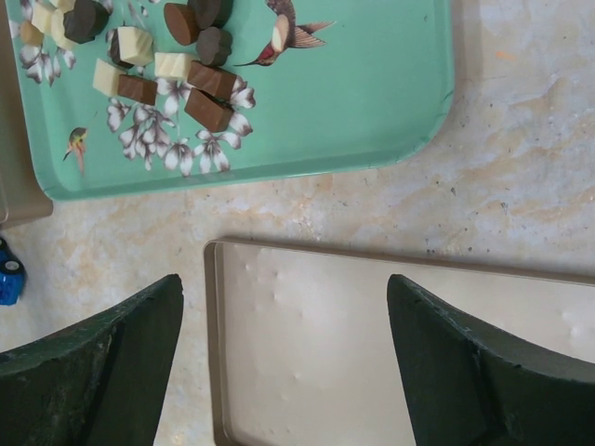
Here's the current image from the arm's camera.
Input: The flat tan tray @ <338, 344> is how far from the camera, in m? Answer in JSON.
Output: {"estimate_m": 0.301}
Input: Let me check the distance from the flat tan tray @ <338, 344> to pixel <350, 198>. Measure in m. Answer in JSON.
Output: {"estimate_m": 0.110}
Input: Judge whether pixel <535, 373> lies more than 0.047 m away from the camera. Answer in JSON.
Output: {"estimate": true}
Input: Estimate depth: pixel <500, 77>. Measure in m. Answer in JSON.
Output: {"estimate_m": 0.225}
